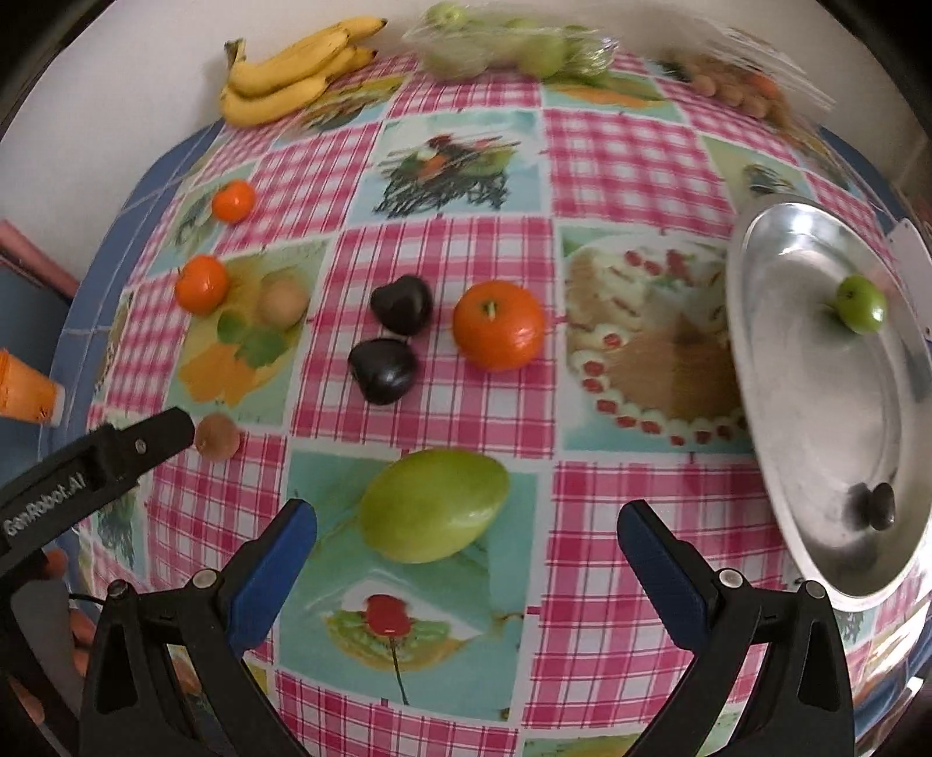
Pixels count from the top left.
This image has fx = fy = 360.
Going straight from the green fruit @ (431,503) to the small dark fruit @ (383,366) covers 5.6 cm.
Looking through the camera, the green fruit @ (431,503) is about 10.9 cm away.
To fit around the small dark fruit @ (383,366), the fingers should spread 2.6 cm.
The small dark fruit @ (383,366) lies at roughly 13.4 cm from the camera.
